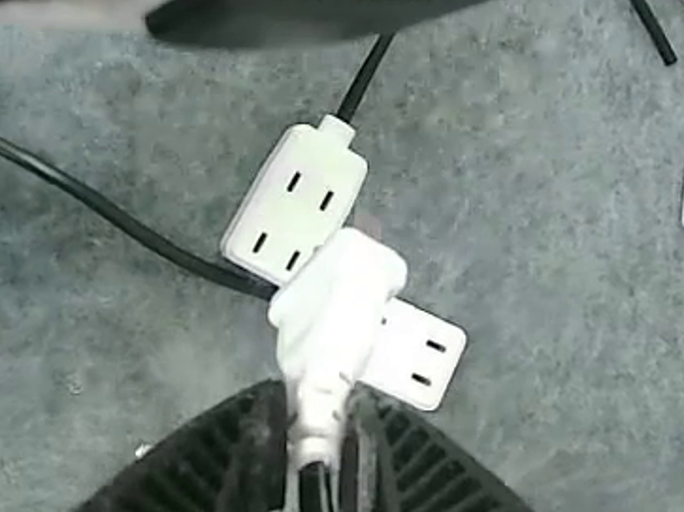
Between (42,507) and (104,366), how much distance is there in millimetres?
49

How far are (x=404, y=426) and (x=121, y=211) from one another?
0.17 meters

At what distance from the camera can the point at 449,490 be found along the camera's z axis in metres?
0.11

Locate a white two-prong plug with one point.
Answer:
(338, 305)

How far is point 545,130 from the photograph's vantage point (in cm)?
30.2

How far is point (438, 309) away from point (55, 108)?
0.14 meters

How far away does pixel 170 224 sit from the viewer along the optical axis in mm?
278

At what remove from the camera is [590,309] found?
0.31 metres

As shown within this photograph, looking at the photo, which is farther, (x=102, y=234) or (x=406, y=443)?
(x=102, y=234)

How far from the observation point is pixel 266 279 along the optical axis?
10.55 inches

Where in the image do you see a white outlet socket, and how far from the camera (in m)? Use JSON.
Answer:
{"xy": [293, 200], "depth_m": 0.266}

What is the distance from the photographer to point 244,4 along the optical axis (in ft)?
0.38

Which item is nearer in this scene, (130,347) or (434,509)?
(434,509)

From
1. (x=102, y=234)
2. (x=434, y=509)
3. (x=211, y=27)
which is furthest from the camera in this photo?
(x=102, y=234)

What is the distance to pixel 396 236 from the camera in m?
0.29

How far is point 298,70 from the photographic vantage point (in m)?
0.28

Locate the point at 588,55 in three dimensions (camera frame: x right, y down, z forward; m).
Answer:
(0.089, -0.072, 0.305)

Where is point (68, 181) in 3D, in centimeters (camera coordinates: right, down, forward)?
(-8.4, -2.3, 26.7)
